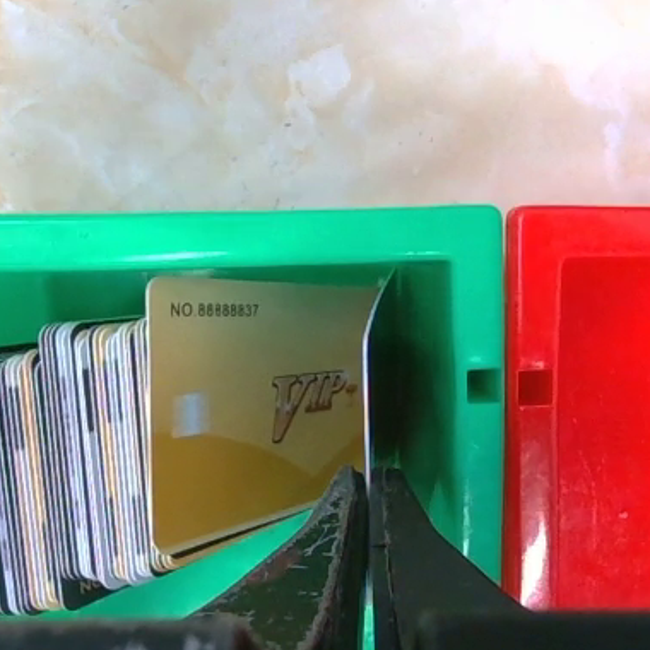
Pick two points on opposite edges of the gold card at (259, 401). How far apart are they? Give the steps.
Physical size ≈ 5.4 cm
Edges: (255, 525), (263, 282)
Size in pixels = √((263 − 255)² + (525 − 282)²) = 243 px
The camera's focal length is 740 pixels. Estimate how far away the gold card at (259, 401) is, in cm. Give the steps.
Distance from the camera = focal length × physical size ÷ size in pixels = 740 × 5.4 ÷ 243 = 16.4 cm
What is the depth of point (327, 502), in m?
0.122
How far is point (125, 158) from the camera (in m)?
0.202
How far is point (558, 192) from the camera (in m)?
0.219
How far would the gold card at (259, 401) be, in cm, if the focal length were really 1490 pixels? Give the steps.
Distance from the camera = focal length × physical size ÷ size in pixels = 1490 × 5.4 ÷ 243 = 33.1 cm
